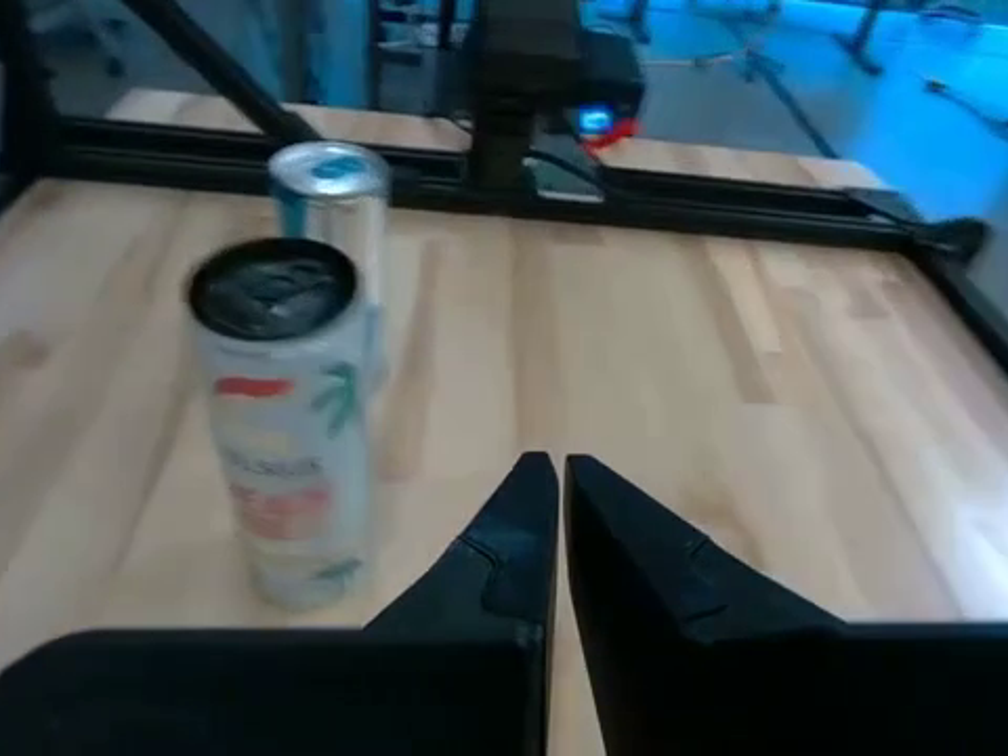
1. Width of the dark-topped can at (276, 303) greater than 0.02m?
Yes.
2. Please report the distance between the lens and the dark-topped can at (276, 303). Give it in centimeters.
Roughly 21.1cm.
